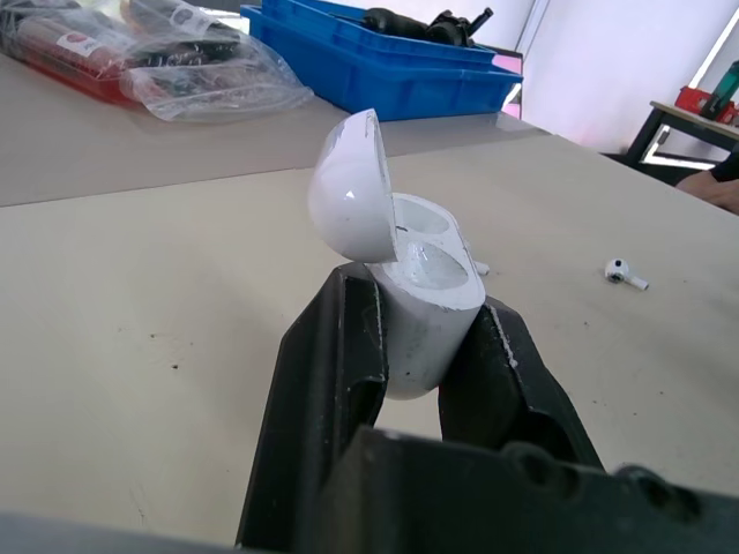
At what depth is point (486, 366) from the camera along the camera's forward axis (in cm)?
7.0

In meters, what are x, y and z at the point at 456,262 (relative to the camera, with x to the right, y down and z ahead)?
(0.016, -0.003, 0.083)

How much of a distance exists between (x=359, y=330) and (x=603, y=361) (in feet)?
0.70

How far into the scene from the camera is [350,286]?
73 mm

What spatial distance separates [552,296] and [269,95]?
0.985 ft

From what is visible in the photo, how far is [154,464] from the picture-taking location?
13.5 centimetres

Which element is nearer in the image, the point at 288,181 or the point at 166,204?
the point at 166,204

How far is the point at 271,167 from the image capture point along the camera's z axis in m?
0.33

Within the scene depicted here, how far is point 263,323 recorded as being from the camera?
0.20 metres

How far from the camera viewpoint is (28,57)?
1.175 feet

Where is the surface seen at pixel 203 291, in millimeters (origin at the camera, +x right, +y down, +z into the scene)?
(-73, 6, 201)

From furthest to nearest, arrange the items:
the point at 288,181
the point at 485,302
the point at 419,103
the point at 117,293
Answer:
the point at 419,103, the point at 288,181, the point at 117,293, the point at 485,302

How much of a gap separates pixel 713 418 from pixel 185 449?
239mm

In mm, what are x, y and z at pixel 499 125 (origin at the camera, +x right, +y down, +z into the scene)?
(187, -219, 655)

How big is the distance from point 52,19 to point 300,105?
0.21m

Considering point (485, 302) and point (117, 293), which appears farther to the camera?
point (117, 293)

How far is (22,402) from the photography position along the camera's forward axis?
0.458ft

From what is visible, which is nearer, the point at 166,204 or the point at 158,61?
the point at 166,204

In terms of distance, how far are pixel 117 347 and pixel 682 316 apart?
1.093 ft

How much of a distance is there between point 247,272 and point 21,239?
0.321 ft

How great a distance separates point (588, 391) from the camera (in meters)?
0.21

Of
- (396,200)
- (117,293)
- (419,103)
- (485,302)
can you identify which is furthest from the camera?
(419,103)

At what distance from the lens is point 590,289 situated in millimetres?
303
